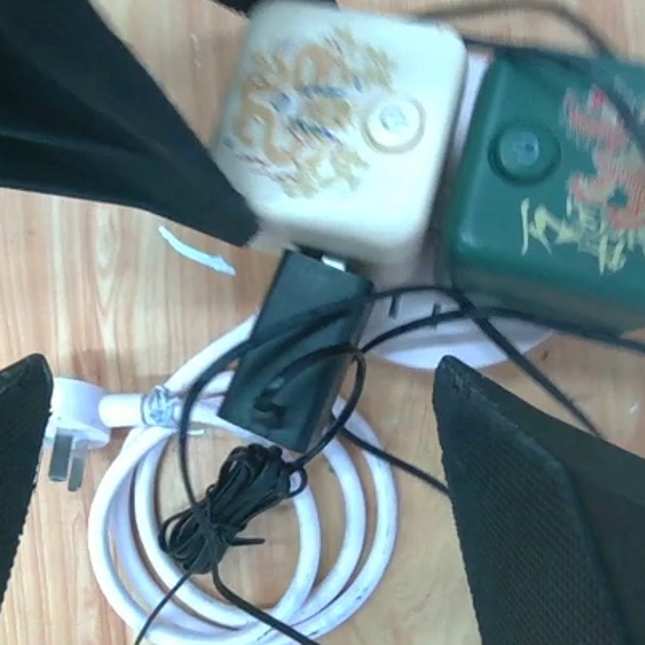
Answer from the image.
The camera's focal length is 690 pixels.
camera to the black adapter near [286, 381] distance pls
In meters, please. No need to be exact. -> Estimated at 0.17m.
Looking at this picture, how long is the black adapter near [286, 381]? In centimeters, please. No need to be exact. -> Around 5cm, longest side.
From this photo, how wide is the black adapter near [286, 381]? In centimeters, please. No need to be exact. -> Just about 3cm.
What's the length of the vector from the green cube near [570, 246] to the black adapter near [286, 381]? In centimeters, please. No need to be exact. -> It comes to 7cm.
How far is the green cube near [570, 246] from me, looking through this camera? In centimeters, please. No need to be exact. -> I'd estimate 15cm.
